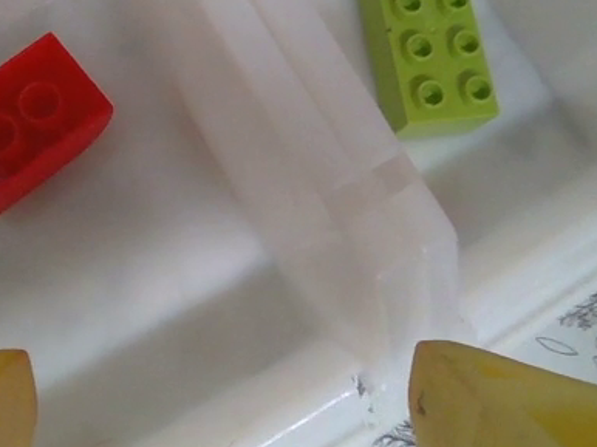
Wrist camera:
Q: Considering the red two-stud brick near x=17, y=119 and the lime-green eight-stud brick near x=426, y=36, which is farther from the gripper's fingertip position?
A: The lime-green eight-stud brick
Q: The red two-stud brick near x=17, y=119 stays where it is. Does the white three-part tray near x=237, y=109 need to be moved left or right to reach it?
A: Left
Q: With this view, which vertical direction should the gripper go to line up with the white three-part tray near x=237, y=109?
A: Up
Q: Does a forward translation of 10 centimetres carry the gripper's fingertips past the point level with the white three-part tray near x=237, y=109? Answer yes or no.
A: Yes
